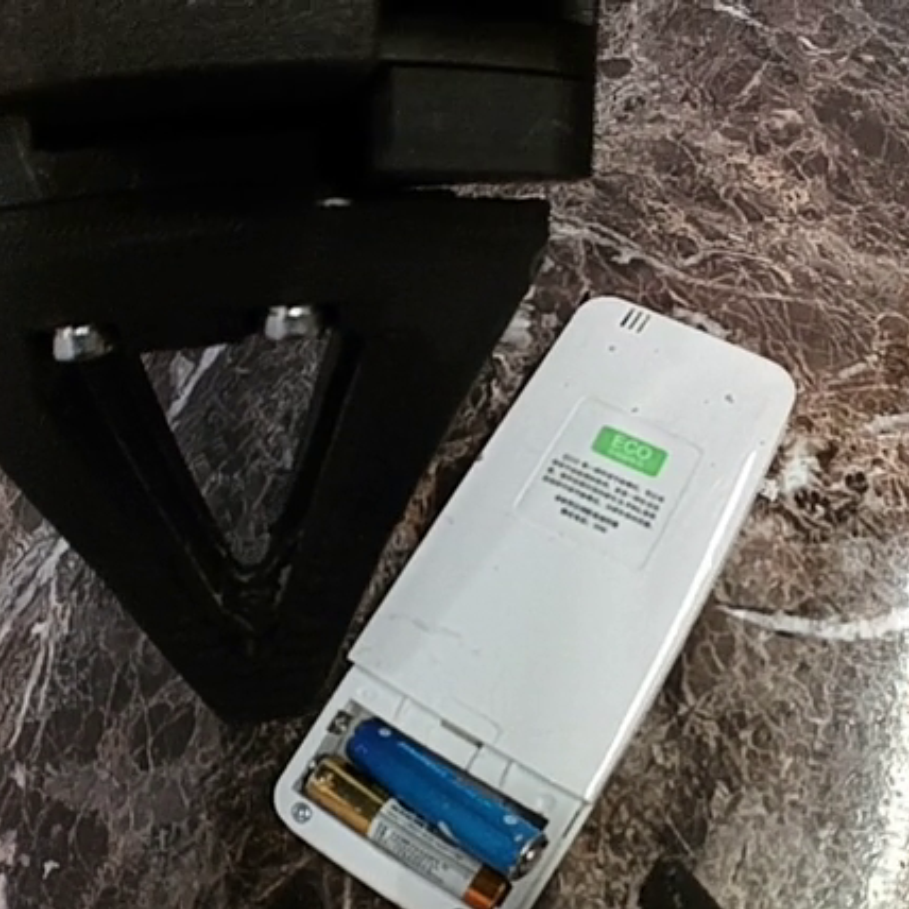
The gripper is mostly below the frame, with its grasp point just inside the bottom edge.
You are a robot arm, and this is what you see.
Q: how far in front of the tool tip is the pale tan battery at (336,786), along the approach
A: About 3.6 cm.
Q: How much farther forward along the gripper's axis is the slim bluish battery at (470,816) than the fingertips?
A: About 2.6 cm.
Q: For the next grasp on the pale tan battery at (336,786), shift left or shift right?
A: Left.
